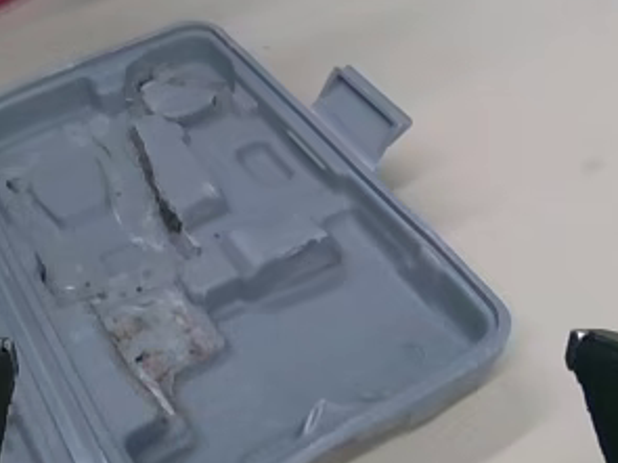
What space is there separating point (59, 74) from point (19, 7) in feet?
0.318

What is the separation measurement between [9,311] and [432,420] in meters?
0.131

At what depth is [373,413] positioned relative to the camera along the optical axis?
21.5 centimetres

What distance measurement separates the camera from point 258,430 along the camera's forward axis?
227 millimetres

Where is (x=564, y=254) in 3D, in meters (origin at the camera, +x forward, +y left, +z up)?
(0.281, -0.083, -0.008)

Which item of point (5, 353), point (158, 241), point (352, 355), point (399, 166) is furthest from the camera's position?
point (399, 166)

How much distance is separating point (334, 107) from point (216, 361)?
107mm

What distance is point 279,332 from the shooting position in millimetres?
253

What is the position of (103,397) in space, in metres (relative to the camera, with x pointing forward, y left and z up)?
(0.223, 0.057, -0.047)

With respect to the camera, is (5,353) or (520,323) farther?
(520,323)

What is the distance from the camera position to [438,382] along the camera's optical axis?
0.735ft

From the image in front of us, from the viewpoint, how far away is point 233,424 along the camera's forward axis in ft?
0.747

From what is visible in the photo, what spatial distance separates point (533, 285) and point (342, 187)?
0.070m

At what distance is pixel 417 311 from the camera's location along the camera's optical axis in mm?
257

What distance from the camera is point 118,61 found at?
33.7 cm

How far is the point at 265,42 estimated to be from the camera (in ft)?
1.231

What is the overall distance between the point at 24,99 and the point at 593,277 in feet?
0.723

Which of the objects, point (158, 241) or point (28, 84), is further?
point (28, 84)

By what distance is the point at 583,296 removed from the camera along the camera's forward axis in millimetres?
268

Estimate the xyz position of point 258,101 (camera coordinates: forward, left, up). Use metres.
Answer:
(0.323, 0.020, 0.050)

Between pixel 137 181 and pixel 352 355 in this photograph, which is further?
pixel 137 181

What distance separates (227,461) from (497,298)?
9.0 centimetres

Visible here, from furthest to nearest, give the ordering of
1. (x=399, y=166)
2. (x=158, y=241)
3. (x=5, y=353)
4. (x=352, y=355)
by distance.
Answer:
(x=399, y=166)
(x=158, y=241)
(x=352, y=355)
(x=5, y=353)
